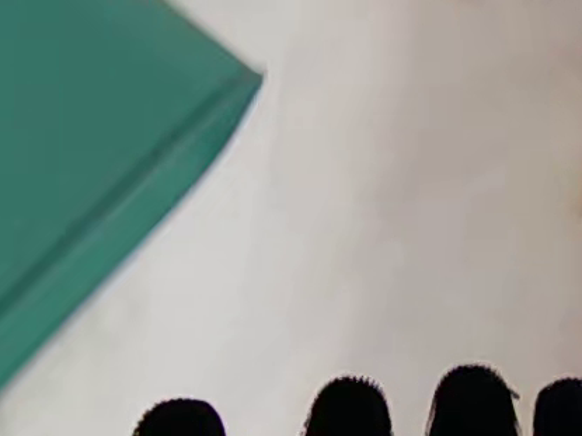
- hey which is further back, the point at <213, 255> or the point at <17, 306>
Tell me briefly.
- The point at <213, 255> is more distant.
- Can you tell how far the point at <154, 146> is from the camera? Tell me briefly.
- Estimated at 304 mm.
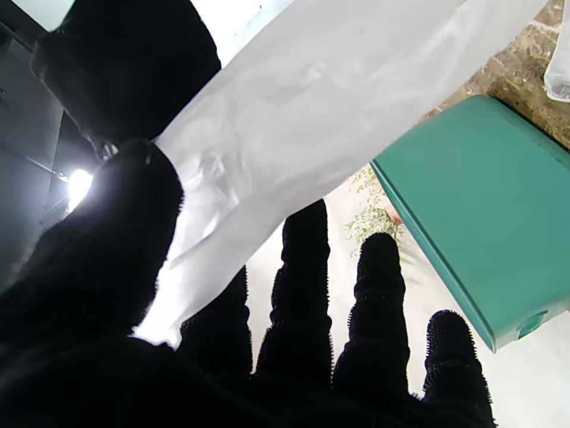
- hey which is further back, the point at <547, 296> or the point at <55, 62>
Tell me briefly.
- The point at <547, 296> is more distant.
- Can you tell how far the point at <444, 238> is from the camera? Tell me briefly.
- Estimated at 301 mm.
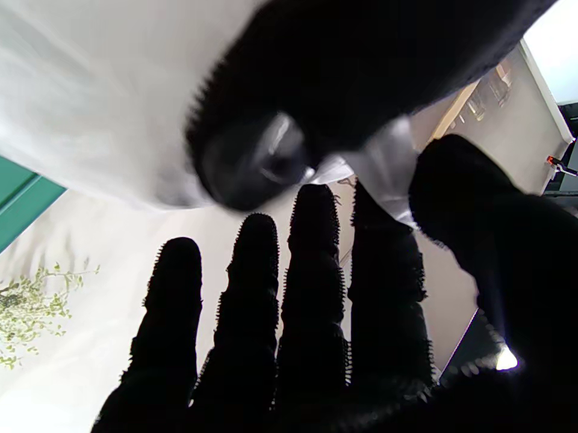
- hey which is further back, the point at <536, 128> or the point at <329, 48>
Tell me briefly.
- The point at <536, 128> is more distant.
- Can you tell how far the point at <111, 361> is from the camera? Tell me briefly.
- Estimated at 625 mm.
